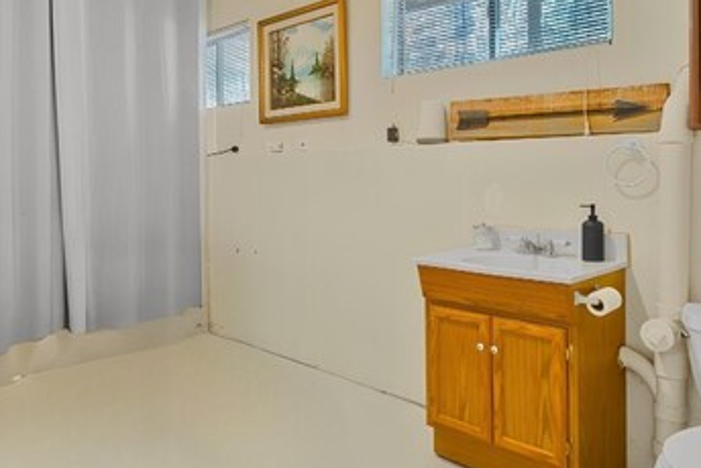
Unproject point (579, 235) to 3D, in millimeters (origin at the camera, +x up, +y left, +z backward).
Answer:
(8, -946, -2629)

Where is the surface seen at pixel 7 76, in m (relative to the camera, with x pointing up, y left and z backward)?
(0.91, 1.97, -3.29)

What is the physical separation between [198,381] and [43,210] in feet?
4.54

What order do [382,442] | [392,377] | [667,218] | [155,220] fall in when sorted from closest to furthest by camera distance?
[667,218] < [382,442] < [392,377] < [155,220]

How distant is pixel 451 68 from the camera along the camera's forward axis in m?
3.07

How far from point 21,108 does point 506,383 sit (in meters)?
3.01

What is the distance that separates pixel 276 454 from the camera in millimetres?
2764

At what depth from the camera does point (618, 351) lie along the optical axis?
2498 mm

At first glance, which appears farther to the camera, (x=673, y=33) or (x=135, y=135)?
(x=135, y=135)

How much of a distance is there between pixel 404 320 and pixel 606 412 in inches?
44.5

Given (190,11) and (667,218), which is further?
(190,11)

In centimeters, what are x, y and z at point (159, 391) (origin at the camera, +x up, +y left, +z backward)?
(-89, 109, -351)

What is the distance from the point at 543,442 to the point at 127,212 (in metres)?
2.82

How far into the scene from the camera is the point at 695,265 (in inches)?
91.5

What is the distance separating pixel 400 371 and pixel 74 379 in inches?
77.3

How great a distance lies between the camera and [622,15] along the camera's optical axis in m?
2.47

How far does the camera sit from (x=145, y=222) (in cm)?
405

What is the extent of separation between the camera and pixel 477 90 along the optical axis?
9.76 feet

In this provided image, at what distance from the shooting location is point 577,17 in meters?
2.63

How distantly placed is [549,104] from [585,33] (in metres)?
0.33

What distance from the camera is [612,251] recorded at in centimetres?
254

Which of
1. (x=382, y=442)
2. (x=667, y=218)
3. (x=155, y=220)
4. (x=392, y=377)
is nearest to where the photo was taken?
(x=667, y=218)

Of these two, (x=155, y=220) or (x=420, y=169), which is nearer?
(x=420, y=169)
